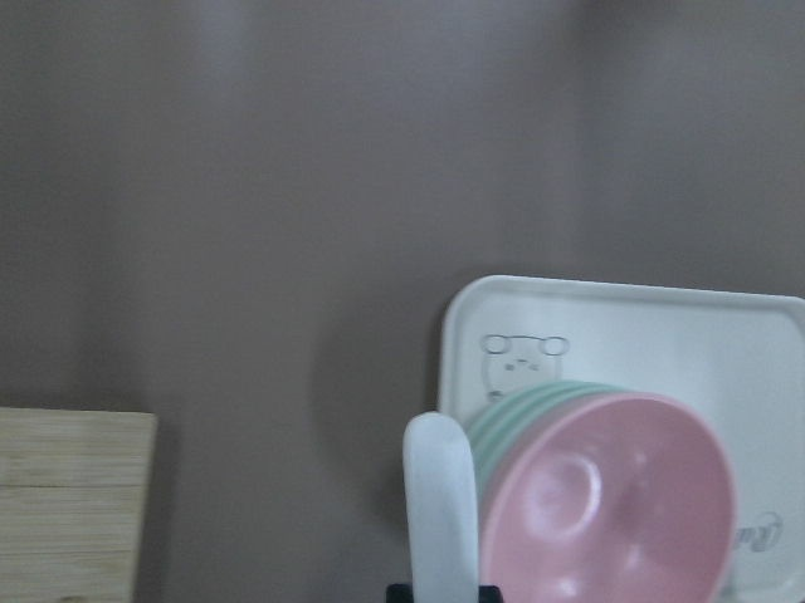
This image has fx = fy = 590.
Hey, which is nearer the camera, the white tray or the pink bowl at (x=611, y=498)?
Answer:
The pink bowl.
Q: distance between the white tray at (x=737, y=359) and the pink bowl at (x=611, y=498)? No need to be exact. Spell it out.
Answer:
One hundred sixty-three millimetres.
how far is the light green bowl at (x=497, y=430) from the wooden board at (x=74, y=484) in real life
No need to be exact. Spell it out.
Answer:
Two hundred two millimetres.
